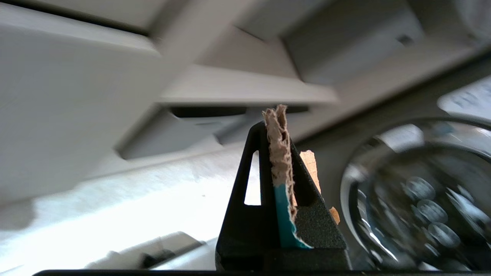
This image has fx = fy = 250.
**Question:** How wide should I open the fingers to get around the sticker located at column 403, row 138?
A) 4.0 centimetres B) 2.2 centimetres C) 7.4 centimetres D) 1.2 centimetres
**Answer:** C

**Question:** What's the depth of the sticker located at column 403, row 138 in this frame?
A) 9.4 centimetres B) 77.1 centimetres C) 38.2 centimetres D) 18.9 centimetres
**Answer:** B

